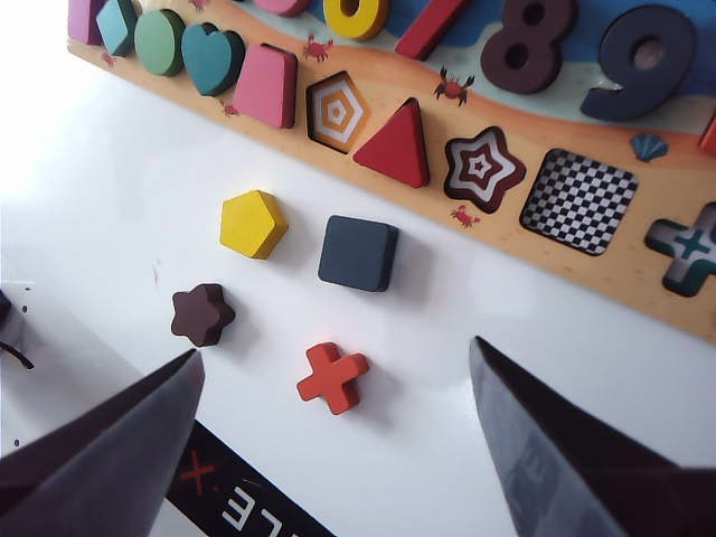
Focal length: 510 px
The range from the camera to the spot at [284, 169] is 27 cm.
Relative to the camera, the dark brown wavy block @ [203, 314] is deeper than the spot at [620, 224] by 8 cm.
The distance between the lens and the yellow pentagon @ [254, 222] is 26 cm.
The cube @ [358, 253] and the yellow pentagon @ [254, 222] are 6 cm apart.
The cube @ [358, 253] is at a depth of 24 cm.
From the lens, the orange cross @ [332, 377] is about 25 cm away.
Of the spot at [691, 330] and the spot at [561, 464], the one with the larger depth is the spot at [691, 330].
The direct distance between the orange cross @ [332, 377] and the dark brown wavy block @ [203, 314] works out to 8 cm.
